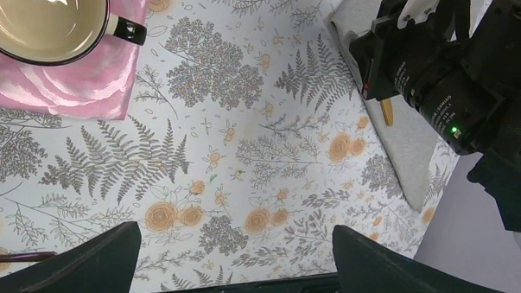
Input: How far is the cloth located at x=92, y=86 from my fingertips in mm? Answer in JSON.
Output: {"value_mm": 237}
